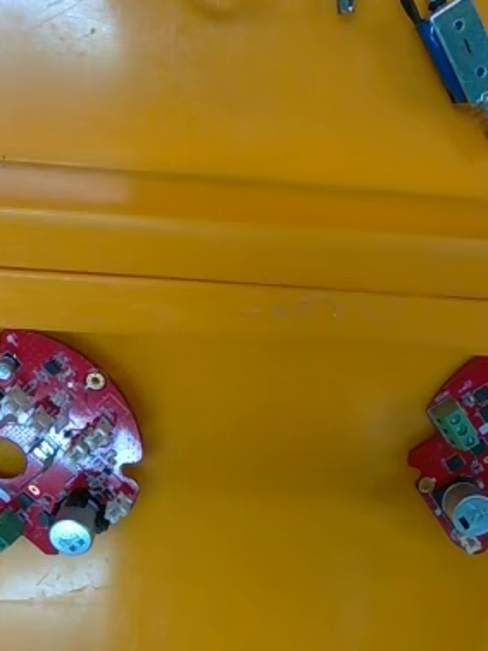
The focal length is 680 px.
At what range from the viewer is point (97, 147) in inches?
8.70

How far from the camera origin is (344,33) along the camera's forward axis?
0.720 feet

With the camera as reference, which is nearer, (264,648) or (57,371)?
(57,371)

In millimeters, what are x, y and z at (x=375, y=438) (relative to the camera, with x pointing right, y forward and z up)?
(50, 261, -44)

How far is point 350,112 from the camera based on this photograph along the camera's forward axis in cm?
22.6

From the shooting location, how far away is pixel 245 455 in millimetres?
258

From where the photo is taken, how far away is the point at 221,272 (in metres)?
0.172

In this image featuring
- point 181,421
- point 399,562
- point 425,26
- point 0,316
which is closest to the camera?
point 0,316

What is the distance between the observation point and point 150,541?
26.5cm

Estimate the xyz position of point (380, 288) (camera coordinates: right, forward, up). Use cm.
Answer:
(3.5, 17.6, 0.9)

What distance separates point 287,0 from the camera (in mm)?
215

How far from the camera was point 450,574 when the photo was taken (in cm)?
28.3

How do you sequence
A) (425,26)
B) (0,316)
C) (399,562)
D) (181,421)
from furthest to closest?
(399,562) > (181,421) > (425,26) > (0,316)

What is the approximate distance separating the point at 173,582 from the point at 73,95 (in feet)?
0.620

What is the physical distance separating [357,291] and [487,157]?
92 mm

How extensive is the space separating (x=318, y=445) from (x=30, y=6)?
178mm

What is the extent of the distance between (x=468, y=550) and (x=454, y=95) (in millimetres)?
164

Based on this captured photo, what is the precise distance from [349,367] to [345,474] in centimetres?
4.5

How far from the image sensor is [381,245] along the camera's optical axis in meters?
0.173

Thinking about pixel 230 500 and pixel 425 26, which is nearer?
pixel 425 26

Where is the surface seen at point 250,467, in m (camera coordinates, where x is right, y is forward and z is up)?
(0.003, 0.260, -0.055)

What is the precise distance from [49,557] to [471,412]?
175 mm

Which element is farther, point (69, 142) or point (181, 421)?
point (181, 421)
